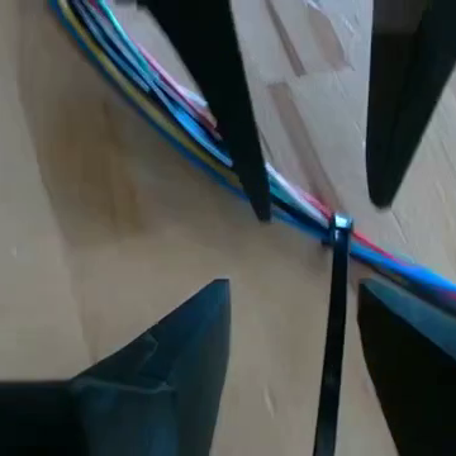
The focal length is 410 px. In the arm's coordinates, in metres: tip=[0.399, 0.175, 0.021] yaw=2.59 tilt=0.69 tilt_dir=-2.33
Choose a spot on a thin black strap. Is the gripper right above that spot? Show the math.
Thin black strap: pixel (342, 222)
Where the gripper would land: (274, 312)
Offset right in the image ~ 0.025 m
Offset up in the image ~ 0.033 m
Image right, in the arm's axes = (cos(yaw), sin(yaw)) = (cos(2.59), sin(2.59)) = (-0.852, 0.524)
Image up, in the arm's axes = (-sin(yaw), cos(yaw)) = (-0.524, -0.852)
Move = offset right * image right + offset up * image up = 0.025 * (-0.852, 0.524) + 0.033 * (-0.524, -0.852) = (-0.039, -0.015) m
New position = tip + move = (0.399, 0.175) + (-0.039, -0.015) = (0.360, 0.160) m
Distance to move = sqrt((-0.039)**2 + (-0.015)**2) = 0.042 m
Lined up (within 0.02 m)? 0.042 >= 0.02, so no
